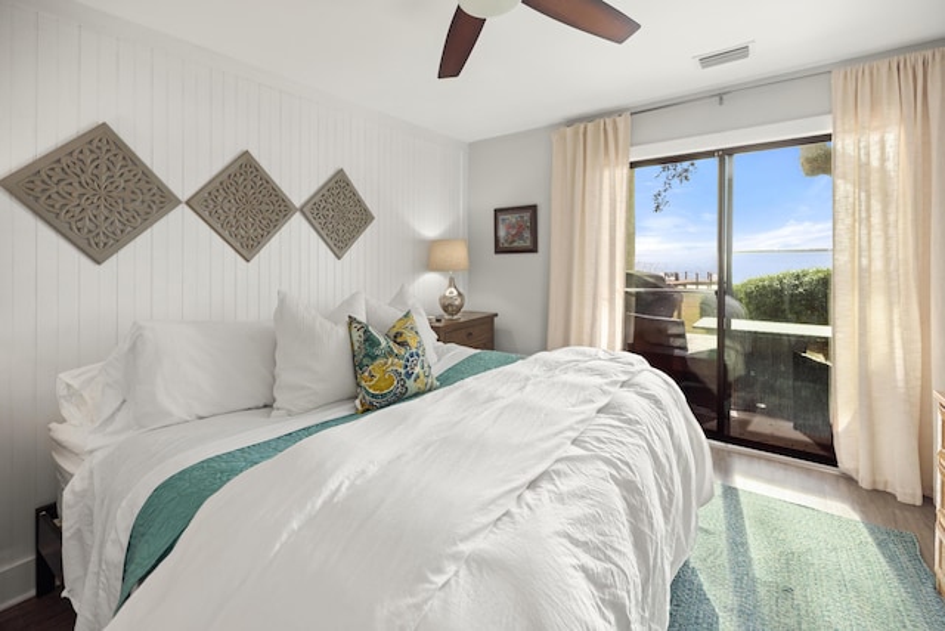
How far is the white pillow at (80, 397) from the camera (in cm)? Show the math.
Endpoints: (82, 366), (82, 425)
Actual size ≈ 22.2 cm
Size in pixels = 425 - 366 = 59 px
Focal length ≈ 470 px
Depth = focal length · actual size / size in pixels = 470 · 22.2 / 59 = 176.8 cm
